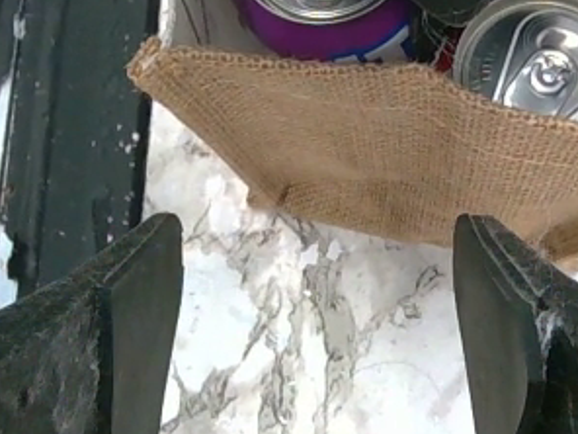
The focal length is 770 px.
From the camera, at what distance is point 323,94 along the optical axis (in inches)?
7.29

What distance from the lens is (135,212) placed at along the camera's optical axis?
343 millimetres

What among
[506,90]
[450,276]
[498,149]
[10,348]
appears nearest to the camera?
[10,348]

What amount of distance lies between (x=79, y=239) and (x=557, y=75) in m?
0.22

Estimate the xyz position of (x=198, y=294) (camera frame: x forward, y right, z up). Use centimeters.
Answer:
(33.2, -3.7, -3.2)

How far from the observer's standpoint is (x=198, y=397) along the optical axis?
0.33m

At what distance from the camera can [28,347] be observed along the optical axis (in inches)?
3.51

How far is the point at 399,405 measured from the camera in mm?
312

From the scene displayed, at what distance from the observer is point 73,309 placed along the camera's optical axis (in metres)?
0.10

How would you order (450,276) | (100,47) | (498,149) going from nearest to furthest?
1. (498,149)
2. (450,276)
3. (100,47)

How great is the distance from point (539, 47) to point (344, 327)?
0.501ft

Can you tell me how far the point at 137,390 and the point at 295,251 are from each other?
21.0 centimetres

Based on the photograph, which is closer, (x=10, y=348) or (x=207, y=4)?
(x=10, y=348)

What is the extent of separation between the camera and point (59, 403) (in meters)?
0.09

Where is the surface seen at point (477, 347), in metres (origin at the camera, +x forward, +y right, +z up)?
(0.125, 0.031, -0.021)

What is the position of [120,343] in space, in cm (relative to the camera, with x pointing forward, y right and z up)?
(10.9, -2.3, -1.7)

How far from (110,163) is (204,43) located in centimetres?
15.7

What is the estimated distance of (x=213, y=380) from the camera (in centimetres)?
32.5

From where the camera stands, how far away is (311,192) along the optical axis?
285mm

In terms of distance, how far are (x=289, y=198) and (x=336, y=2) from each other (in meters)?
0.11

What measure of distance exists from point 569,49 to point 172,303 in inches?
5.20

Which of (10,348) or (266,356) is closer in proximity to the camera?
(10,348)
